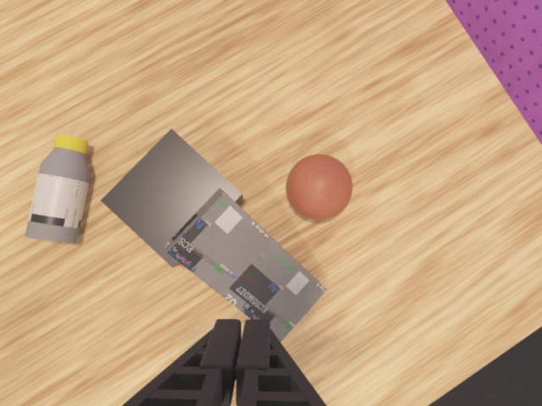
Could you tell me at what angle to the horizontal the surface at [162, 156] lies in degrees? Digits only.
0
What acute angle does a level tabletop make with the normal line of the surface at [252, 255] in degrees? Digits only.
63
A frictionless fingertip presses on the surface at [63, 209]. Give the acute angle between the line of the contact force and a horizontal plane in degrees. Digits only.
51
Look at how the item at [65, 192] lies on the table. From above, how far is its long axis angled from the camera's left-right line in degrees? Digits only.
81
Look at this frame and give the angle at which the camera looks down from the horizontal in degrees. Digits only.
84
